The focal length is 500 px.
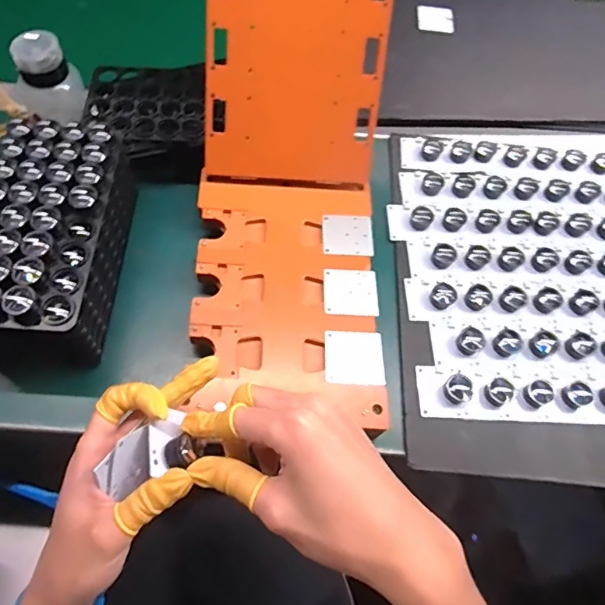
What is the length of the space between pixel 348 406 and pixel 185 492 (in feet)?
0.514

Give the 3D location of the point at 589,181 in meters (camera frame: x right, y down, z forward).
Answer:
(0.308, -0.134, 0.554)

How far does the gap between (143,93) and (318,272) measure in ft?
0.862

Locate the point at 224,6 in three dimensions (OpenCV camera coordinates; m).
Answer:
(-0.068, -0.256, 0.406)

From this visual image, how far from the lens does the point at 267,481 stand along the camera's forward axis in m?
0.288

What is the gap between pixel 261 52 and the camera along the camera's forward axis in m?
0.426

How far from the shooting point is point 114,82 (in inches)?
19.09

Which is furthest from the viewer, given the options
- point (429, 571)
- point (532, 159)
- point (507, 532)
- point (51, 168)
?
point (507, 532)

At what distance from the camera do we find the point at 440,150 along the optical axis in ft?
1.815

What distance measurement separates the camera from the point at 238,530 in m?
0.536

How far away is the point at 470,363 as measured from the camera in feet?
1.521

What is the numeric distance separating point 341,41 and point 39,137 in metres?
0.277

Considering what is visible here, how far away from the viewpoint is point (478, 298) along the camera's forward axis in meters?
0.479

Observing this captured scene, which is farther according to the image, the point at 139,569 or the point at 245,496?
the point at 139,569

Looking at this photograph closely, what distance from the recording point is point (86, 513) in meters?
0.299

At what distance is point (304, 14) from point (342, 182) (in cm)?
15.6

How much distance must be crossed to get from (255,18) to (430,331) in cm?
32.1

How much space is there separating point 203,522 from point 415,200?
1.336 feet

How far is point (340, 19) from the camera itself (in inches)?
16.46

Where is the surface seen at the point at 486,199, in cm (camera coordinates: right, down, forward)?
(19.6, -11.3, 54.5)

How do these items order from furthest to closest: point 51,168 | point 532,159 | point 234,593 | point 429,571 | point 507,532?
1. point 507,532
2. point 532,159
3. point 234,593
4. point 51,168
5. point 429,571

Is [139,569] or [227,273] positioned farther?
[139,569]

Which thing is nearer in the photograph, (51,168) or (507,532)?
(51,168)
